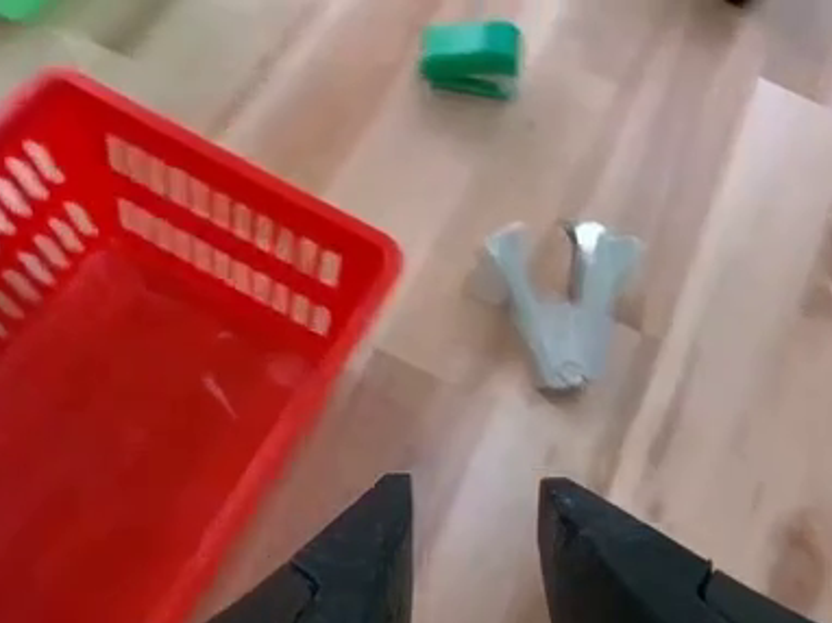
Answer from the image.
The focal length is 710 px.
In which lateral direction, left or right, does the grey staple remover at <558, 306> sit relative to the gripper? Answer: Right.
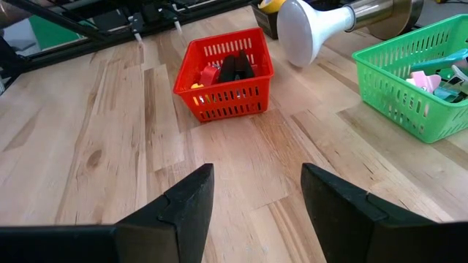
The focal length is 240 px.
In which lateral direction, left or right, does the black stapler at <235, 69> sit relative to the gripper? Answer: Left.
